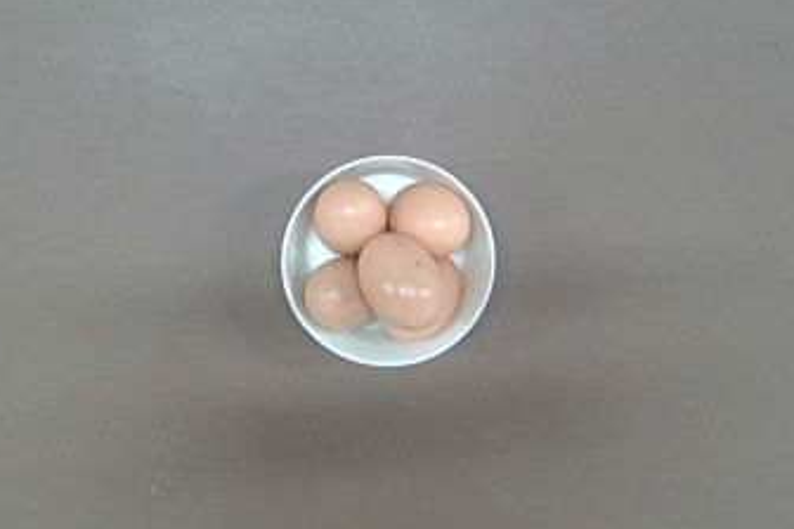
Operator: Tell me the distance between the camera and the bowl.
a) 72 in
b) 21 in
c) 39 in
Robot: b
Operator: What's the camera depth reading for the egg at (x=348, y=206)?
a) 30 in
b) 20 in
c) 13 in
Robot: b
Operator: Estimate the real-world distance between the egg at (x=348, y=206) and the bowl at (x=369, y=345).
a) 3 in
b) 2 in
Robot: a
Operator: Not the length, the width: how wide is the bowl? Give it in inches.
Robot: 5 in
